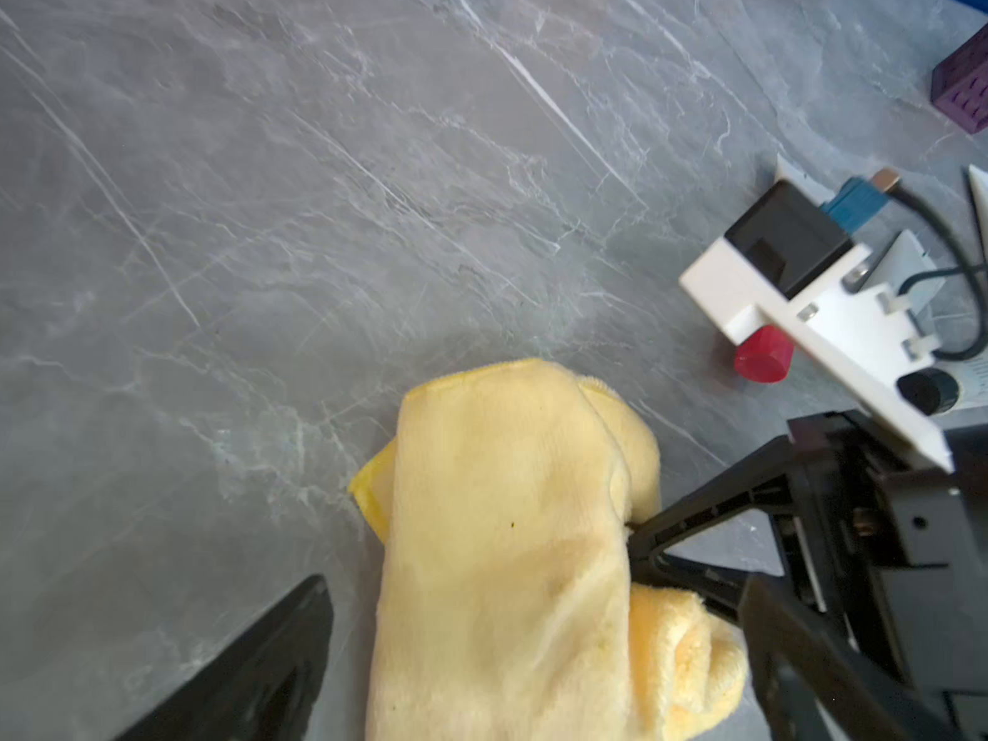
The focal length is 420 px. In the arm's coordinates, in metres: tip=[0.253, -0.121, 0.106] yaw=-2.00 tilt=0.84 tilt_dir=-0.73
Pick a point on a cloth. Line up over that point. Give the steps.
Cloth: at (506, 544)
Spot straight below the gripper: (494, 567)
Error right in the picture ~ 0.003 m
Error up in the picture ~ 0.007 m
Picture right, in the arm's axes = (cos(yaw), sin(yaw)) = (cos(-2.00), sin(-2.00)) = (-0.416, -0.909)
Picture up, in the arm's axes = (-sin(yaw), cos(yaw)) = (0.909, -0.416)
Move = error right * picture right + error up * picture up = 0.003 * (-0.416, -0.909) + 0.007 * (0.909, -0.416) = (0.005, -0.006) m
Target = tip + move = (0.253, -0.121) + (0.005, -0.006) = (0.258, -0.127) m
Distance to move = sqrt(0.005**2 + (-0.006)**2) = 0.008 m
Lined up to begin with (within 0.02 m)? 0.008 < 0.02, so yes
